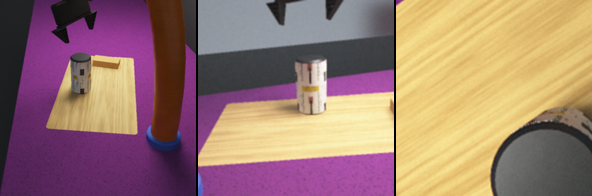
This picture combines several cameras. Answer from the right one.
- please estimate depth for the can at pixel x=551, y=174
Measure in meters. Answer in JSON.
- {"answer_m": 0.191}
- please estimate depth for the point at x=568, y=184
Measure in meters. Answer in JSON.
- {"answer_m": 0.189}
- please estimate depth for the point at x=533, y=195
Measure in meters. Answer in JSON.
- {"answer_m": 0.194}
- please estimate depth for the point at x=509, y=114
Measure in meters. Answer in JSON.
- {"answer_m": 0.321}
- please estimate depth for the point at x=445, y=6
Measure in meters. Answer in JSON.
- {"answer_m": 0.331}
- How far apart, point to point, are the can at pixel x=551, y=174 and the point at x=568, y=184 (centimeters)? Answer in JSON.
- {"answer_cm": 1.1}
